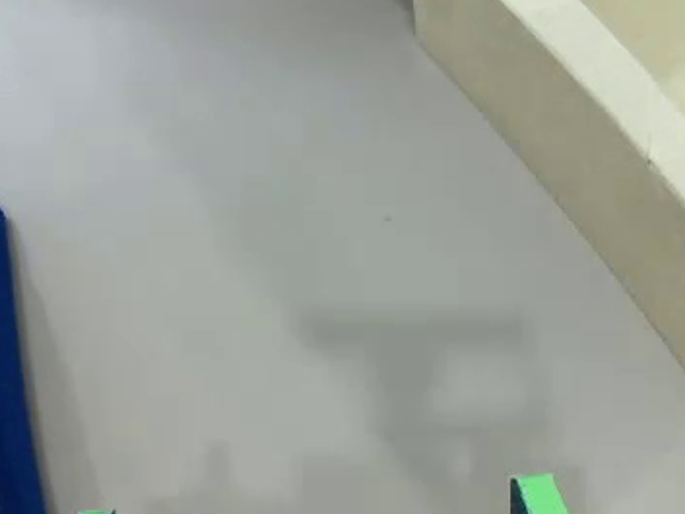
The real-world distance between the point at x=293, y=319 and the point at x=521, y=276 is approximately 83 millimetres.
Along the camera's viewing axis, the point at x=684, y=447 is 232 millimetres out.
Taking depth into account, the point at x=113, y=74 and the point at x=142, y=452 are 155 millimetres apart.
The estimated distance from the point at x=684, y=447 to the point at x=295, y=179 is 176 millimetres.
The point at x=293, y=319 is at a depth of 253 millimetres.
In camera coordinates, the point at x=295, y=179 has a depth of 263 millimetres.
